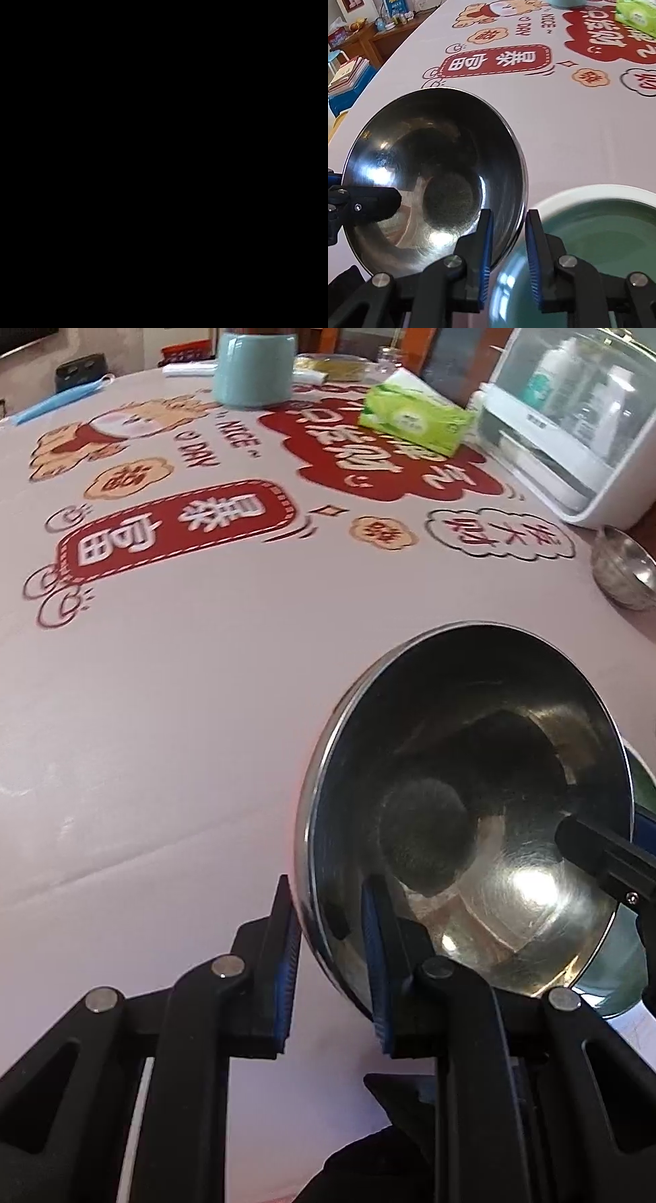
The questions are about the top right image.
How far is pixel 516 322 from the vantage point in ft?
0.478

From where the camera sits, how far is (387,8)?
6.172ft

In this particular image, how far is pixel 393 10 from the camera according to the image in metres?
1.901

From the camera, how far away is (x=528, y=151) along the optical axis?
26.7 cm

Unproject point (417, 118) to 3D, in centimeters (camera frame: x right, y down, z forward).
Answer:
(-5.3, -3.1, 15.8)

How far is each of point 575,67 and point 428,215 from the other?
31.8 cm

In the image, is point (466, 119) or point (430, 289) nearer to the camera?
point (430, 289)

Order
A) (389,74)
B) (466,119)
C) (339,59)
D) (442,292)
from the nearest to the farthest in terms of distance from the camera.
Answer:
(442,292) → (466,119) → (389,74) → (339,59)

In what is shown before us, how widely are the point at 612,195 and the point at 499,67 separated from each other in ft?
0.945

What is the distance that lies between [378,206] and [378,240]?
0.072 ft

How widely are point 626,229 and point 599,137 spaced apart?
0.130m

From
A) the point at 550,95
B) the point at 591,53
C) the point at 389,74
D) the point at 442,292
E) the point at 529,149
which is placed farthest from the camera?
the point at 389,74

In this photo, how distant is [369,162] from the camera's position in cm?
15.2

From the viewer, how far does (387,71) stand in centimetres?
47.8

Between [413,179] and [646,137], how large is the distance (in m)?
0.261

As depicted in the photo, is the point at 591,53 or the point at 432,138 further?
the point at 591,53

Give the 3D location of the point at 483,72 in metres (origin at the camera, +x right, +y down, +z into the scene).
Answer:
(-0.015, -0.156, 0.380)

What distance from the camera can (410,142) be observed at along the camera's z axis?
0.164 m

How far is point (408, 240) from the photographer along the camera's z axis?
0.144 metres

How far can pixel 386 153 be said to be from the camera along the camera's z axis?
159mm

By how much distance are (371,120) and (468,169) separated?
77 mm

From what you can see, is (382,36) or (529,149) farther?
(382,36)

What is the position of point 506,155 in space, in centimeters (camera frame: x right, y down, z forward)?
(0.8, -0.5, 13.7)
